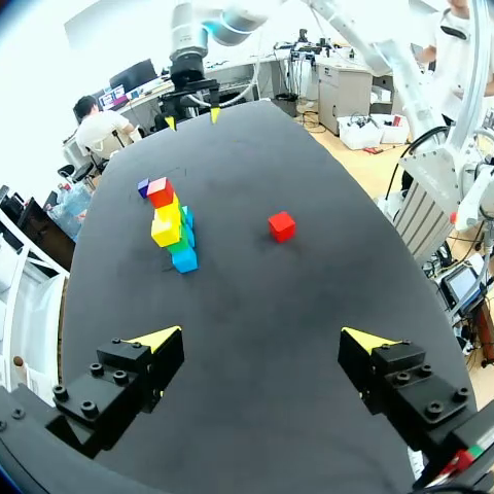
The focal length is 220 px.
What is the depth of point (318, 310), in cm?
27.4
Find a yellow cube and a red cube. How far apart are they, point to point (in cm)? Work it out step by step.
Yellow cube: at (164, 231), depth ≈ 27.2 cm
Red cube: at (283, 225), depth ≈ 32.2 cm
Difference in the image plane ≈ 16.5 cm
Depth difference = 32.2 - 27.2 = 5.0 cm
Total distance = √(difference in the image plane² + depth difference²) = √(16.5² + 5.0²) = 17.2 cm
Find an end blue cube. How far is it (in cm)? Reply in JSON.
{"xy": [184, 261], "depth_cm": 31.5}
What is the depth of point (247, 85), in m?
2.096
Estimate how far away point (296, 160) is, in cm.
45.5
